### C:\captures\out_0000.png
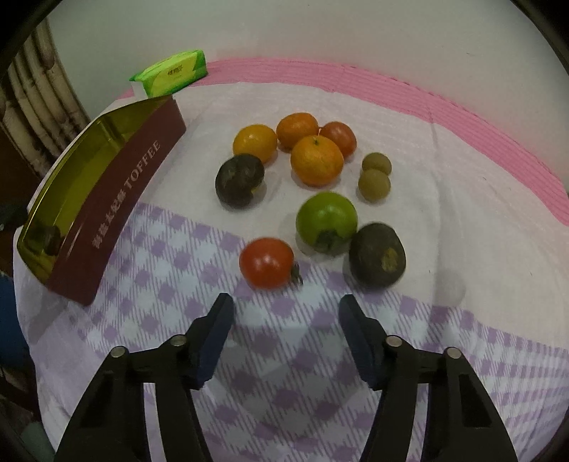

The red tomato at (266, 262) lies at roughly 11.6 centimeters from the camera.
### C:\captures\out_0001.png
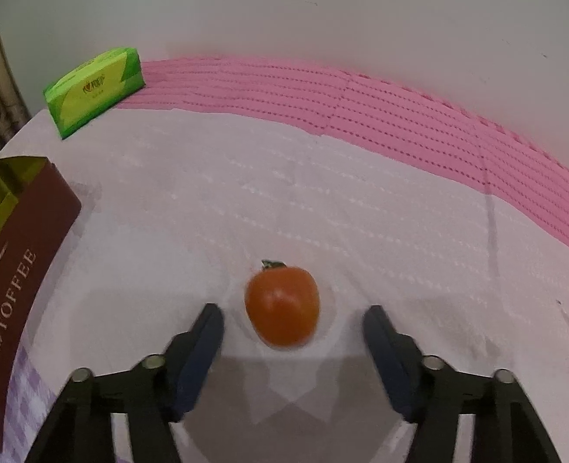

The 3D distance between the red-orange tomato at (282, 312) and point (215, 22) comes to 38.0 centimeters.
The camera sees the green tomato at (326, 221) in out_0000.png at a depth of 12.0 centimeters.
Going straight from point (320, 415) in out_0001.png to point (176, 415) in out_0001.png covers 6.6 centimeters.
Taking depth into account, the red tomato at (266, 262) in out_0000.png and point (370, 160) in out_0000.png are 11.6 centimeters apart.
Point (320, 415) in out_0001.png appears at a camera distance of 9.6 centimeters.
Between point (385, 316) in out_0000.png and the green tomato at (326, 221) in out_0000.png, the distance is 7.1 centimeters.
